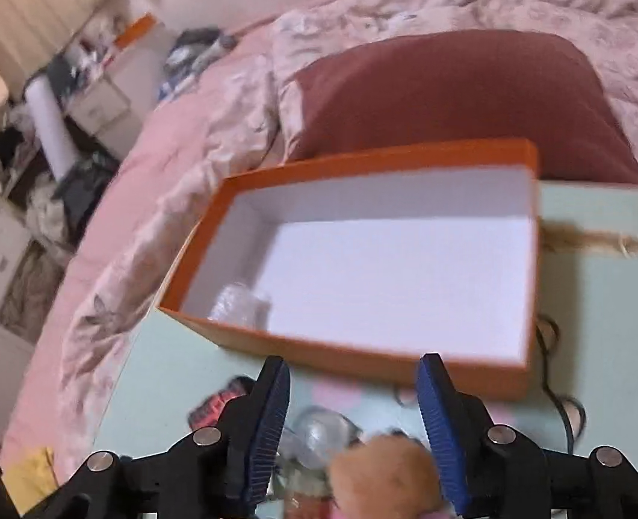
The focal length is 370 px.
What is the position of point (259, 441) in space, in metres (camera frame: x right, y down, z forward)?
(-0.015, 0.042, 0.079)

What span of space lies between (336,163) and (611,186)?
7.88 inches

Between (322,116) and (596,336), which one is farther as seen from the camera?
(322,116)

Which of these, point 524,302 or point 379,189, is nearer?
point 524,302

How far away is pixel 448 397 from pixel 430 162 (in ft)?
0.54

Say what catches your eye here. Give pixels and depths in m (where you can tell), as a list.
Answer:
- black cable [564, 401]
- maroon cushion [449, 100]: 0.246 m
- box [377, 275]: 0.255 m
- plush [383, 486]: 0.149 m

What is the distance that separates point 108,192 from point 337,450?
1.17 metres

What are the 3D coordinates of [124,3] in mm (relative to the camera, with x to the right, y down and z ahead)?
(-884, -1119, 1179)

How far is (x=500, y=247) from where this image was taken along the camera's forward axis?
219mm

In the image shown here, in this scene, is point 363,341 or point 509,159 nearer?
point 509,159

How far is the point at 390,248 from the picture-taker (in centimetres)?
26.2

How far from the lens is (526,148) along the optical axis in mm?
177

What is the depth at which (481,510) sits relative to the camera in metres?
0.06

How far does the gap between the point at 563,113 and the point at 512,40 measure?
0.319 feet

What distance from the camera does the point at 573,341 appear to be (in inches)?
6.54

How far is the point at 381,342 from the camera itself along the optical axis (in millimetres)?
227

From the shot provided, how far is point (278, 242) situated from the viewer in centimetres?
32.6

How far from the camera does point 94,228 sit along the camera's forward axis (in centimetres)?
98.8
